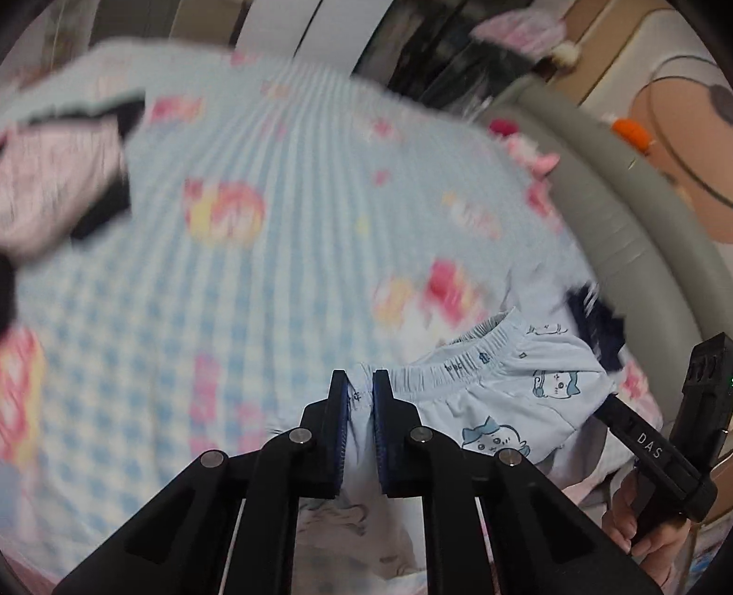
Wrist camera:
Measured from the camera, the closer of the point at (111, 340) and the point at (179, 167) is the point at (111, 340).
From the camera, the point at (423, 319) is more distant than the point at (254, 360) by 13 cm.
Measured from the camera, the point at (402, 118) is 84 cm away.
The camera sees the point at (316, 193) at a depth of 40 cm.
distance from the point at (111, 340) to the point at (179, 167) is roughly 26 cm
In this image, the depth of the point at (138, 468) is roughly 13 cm.
The vector from the point at (316, 193) to the point at (138, 468) has a length of 39 cm.
